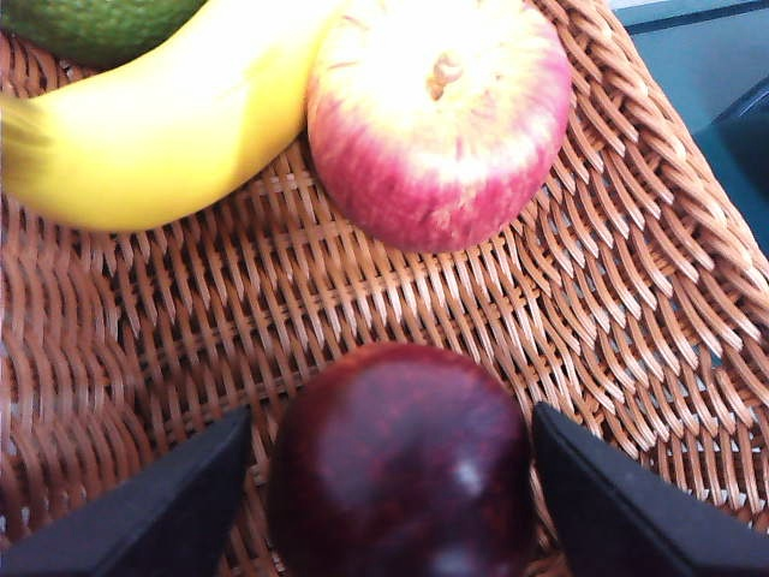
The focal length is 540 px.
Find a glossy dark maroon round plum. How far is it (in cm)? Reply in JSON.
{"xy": [403, 462], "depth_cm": 10.1}
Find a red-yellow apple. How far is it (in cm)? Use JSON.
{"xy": [439, 114], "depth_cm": 12.7}
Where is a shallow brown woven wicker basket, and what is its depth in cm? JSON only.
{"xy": [397, 313], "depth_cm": 17.6}
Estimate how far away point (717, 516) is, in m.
0.08
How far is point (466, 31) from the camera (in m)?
0.13
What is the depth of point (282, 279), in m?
0.17
